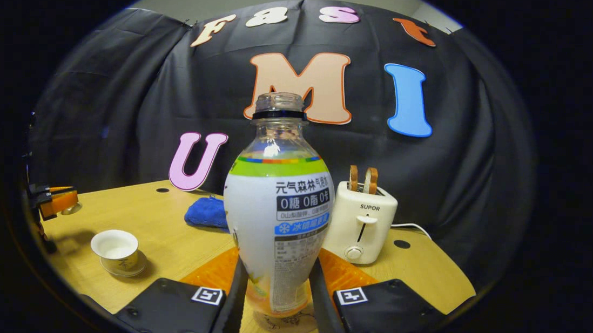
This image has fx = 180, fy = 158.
[request] The blue cloth at 206,211 is how far from the camera?
[reply] 38.1 centimeters
[request] Say the depth of the cream toaster at 359,223.
[reply] 28.9 centimeters
[request] How far away does the spot at 264,218 sit from the point where this was shot?
[reply] 7.3 centimeters
[request] How far from the camera would you say the spot at 255,253 is?
[reply] 8.1 centimeters
[request] How far do you reckon the cream toaster at 359,223 is from the blue cloth at 206,211?
[reply] 35.8 centimeters
[request] How far is it from the spot at 319,121 over to the spot at 325,122?
[reply] 2.3 centimeters
